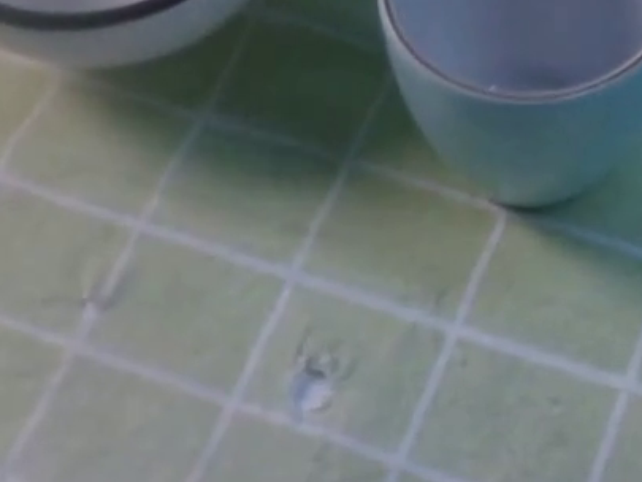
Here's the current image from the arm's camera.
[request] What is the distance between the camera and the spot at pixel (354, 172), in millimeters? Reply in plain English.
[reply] The distance from the camera to the spot at pixel (354, 172) is 415 mm.
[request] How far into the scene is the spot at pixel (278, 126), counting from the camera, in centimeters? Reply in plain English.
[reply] The spot at pixel (278, 126) lies at roughly 42.7 cm from the camera.
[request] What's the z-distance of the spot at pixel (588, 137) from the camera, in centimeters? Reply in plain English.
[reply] In camera coordinates, the spot at pixel (588, 137) has a depth of 34.6 cm.
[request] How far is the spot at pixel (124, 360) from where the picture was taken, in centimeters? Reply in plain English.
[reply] The spot at pixel (124, 360) lies at roughly 39.8 cm from the camera.
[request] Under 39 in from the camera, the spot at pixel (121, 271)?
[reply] yep
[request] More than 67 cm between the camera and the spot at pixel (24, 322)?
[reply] nope
